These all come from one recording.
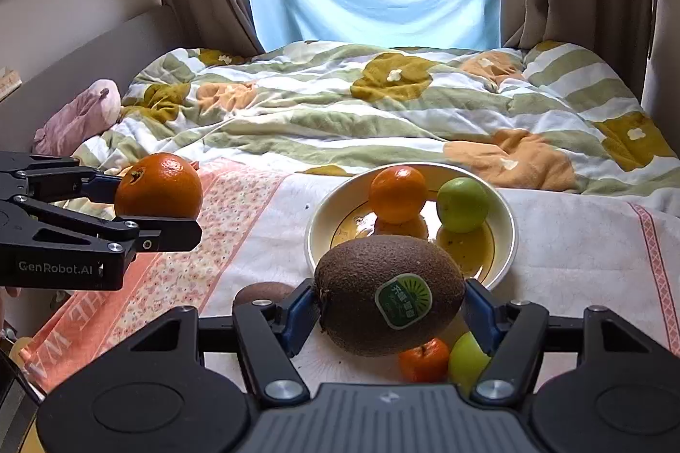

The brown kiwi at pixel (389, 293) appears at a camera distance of 112 mm.
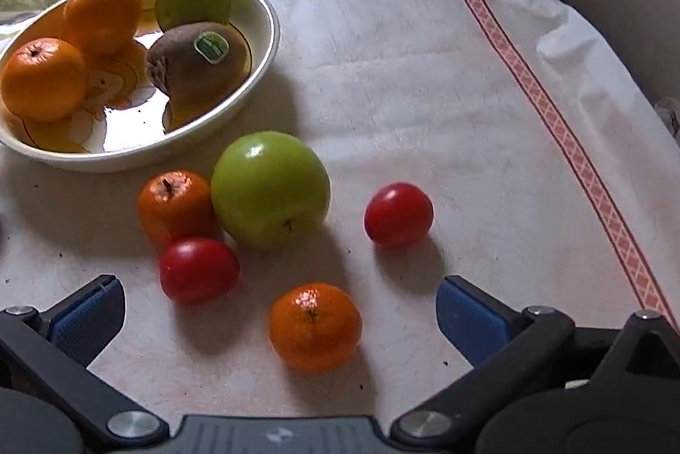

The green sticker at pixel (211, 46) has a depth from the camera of 276 mm.
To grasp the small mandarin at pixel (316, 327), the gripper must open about 37 mm.
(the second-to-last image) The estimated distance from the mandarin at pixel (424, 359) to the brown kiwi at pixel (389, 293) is 154 mm.
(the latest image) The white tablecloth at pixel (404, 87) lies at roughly 310 mm from the camera.
